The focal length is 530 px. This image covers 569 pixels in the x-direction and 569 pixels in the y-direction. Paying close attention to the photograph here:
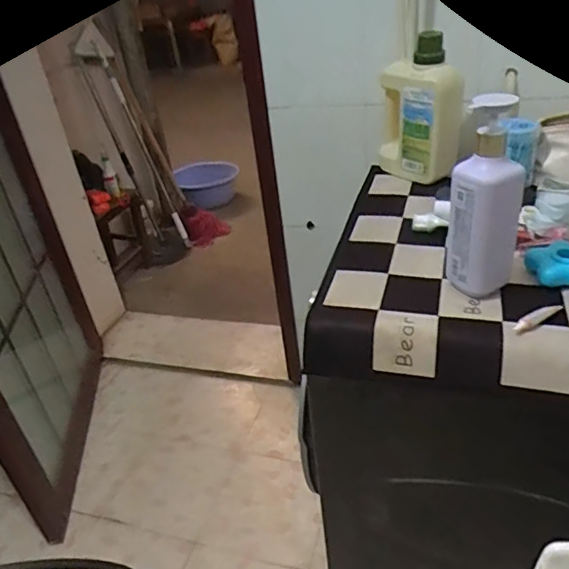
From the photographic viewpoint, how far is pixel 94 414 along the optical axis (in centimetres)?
171.5

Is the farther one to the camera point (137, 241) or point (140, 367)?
point (137, 241)

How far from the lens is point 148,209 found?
246.7 centimetres

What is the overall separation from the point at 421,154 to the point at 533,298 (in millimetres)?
414

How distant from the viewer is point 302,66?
3.872 ft

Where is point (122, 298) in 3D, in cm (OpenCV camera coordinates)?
(-71.5, 6.0, 232.0)

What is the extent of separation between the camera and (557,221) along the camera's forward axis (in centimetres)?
81.6

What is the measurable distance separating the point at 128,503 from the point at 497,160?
130.8 centimetres

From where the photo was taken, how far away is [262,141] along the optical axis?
127.8cm

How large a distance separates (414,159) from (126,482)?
47.41 inches

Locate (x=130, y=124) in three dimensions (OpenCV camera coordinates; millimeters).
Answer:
(-669, -695, 2285)

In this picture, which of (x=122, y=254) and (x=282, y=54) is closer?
(x=282, y=54)

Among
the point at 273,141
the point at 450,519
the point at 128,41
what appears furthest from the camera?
the point at 128,41

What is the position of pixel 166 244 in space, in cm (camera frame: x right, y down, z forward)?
(-57.8, -19.5, 257.8)

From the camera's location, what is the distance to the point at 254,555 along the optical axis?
128.6 centimetres

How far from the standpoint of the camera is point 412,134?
3.300ft

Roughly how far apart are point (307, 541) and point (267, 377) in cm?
63.4

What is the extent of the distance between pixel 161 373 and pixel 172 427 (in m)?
0.257

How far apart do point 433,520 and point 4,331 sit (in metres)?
1.062

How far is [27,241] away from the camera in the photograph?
4.817 ft

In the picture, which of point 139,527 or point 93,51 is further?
point 93,51

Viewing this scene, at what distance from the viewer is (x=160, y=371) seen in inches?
73.23

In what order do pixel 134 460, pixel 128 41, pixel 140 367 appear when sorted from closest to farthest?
pixel 134 460, pixel 140 367, pixel 128 41
